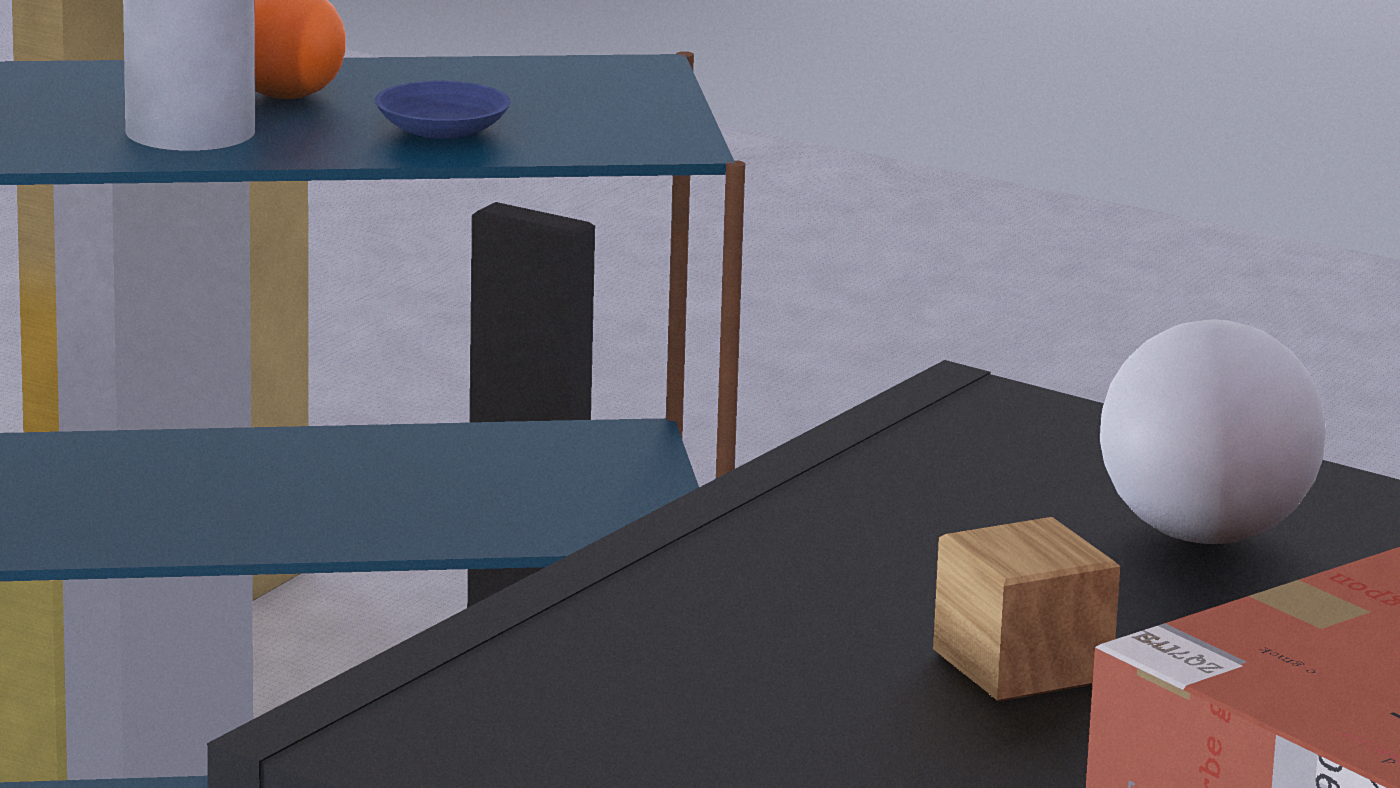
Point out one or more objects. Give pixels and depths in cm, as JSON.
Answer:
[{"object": "cube", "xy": [1023, 607], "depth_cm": 103.1}]

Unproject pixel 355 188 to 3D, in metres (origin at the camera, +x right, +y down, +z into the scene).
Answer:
(-0.442, -0.264, 5.723)

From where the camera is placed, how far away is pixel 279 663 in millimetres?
4340

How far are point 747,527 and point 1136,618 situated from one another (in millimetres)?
107

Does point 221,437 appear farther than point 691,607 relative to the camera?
Yes

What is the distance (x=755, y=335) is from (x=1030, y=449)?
13.327ft

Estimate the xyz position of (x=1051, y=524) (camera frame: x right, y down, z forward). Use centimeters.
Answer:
(8.4, 3.1, 105.9)

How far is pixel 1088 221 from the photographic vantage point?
568.4 cm

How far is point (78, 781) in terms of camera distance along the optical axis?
9.659 feet

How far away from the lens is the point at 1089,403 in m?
1.224

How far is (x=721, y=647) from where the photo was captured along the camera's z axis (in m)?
1.063

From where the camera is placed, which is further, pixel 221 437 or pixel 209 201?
pixel 209 201

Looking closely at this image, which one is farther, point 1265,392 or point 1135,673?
point 1265,392

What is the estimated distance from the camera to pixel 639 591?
109.3cm

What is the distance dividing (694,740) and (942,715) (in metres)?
0.060

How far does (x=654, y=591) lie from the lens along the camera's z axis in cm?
109.3

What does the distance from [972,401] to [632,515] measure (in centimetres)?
153.7

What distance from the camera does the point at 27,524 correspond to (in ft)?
8.898
